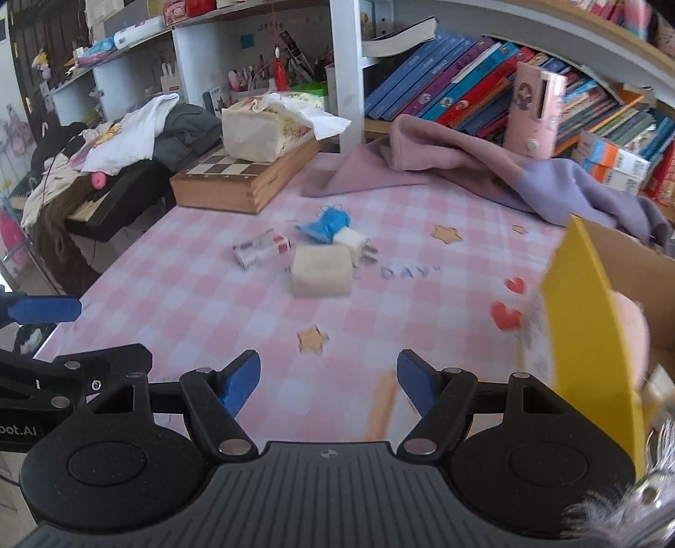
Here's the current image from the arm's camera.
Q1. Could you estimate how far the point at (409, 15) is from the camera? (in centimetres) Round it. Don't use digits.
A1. fifty centimetres

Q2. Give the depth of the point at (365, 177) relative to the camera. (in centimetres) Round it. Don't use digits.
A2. forty-one centimetres

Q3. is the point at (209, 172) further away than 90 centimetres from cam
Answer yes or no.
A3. no

